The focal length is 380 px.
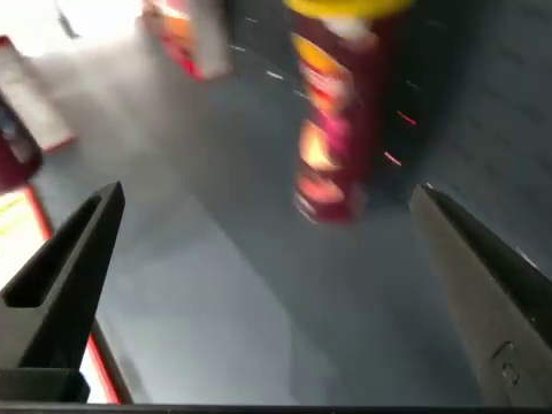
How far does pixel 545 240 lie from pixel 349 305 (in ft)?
0.485

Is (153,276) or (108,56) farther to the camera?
(108,56)

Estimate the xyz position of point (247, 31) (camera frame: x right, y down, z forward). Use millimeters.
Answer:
(-34, -208, 442)

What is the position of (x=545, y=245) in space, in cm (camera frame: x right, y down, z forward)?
(18.9, 2.7, 28.0)

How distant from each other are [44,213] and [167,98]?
214 millimetres

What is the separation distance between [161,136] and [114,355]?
0.256 meters

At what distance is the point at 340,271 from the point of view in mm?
343

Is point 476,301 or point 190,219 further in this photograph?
point 190,219

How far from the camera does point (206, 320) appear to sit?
314 mm

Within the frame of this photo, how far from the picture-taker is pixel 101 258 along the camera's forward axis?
0.320 ft

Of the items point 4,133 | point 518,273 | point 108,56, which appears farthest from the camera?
point 108,56

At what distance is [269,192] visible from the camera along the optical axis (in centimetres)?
39.3

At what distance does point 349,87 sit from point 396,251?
18.1cm

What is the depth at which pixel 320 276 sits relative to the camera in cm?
34.0

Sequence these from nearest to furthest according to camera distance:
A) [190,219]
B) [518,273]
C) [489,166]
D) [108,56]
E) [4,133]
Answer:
[518,273], [4,133], [489,166], [190,219], [108,56]

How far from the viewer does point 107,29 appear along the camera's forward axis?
603 mm

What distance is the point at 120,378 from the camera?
285 mm

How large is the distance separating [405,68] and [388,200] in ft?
0.440

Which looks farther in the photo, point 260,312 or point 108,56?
point 108,56

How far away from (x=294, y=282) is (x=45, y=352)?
27.8cm

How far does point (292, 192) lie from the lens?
39.3 cm

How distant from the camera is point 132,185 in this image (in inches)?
15.66

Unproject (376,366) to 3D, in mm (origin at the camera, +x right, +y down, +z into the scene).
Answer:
(77, 124, 298)
